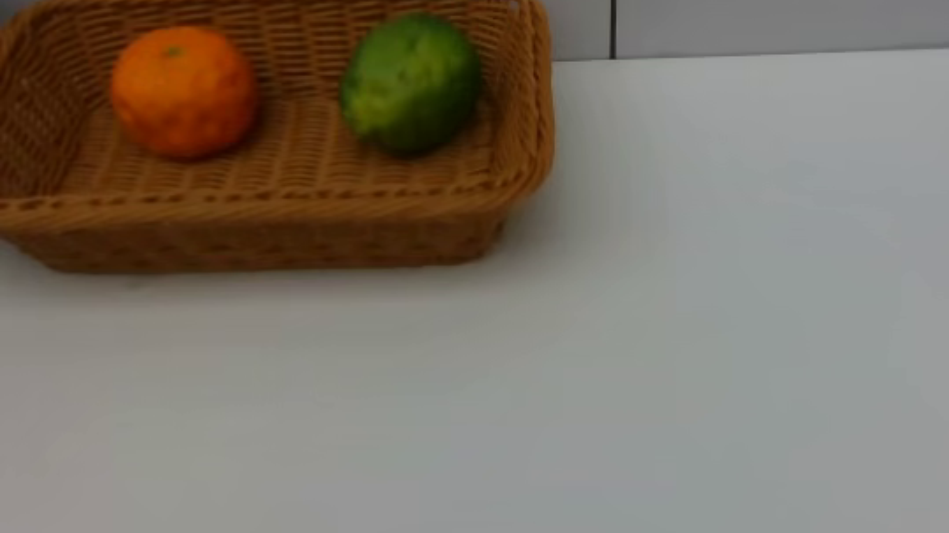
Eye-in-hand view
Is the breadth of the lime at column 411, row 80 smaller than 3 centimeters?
No.
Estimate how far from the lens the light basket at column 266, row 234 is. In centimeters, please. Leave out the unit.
51.5
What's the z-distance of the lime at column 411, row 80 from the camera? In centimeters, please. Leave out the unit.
55.9
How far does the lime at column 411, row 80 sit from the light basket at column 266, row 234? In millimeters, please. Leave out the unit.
116
